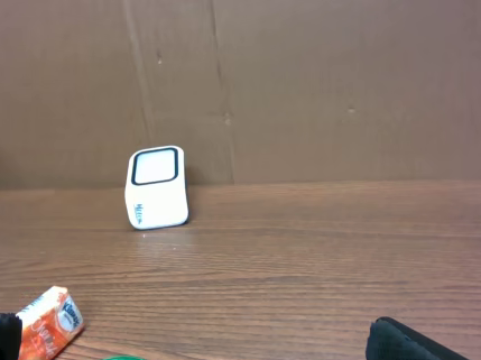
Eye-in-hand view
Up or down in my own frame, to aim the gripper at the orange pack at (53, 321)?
Down

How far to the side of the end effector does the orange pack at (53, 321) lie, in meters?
0.133 m to the left

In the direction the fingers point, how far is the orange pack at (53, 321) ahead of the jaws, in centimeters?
Approx. 18.7 cm

